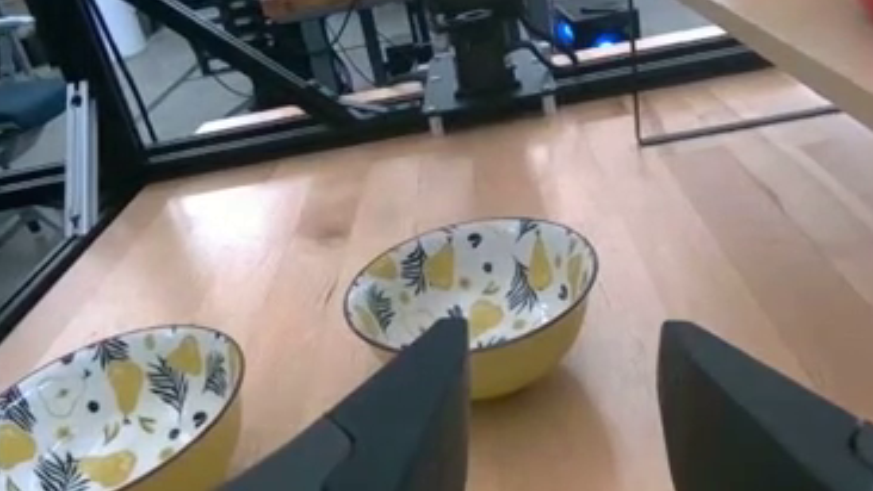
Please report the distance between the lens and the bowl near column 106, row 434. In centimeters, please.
Approximately 36.5cm.
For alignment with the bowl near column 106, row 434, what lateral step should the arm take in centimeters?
19.3cm left, more or less.
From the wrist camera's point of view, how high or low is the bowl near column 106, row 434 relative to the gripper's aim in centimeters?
Move 15.5cm down.
